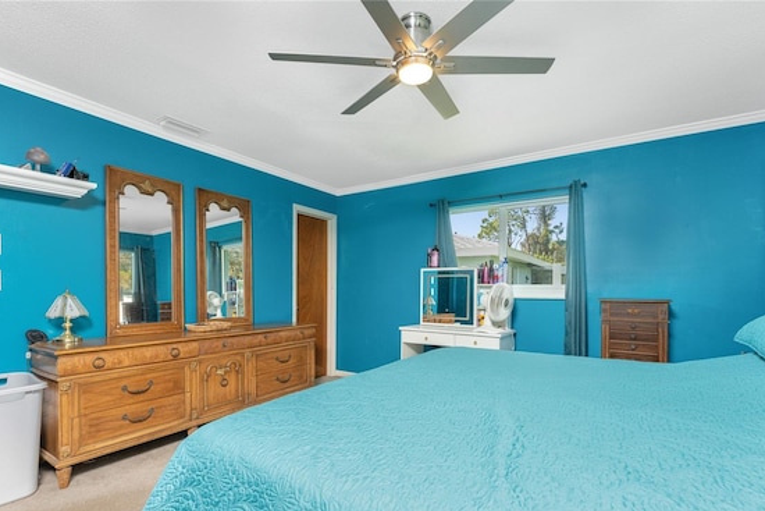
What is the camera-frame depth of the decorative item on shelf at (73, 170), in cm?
243.0
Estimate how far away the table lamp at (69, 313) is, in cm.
231.2
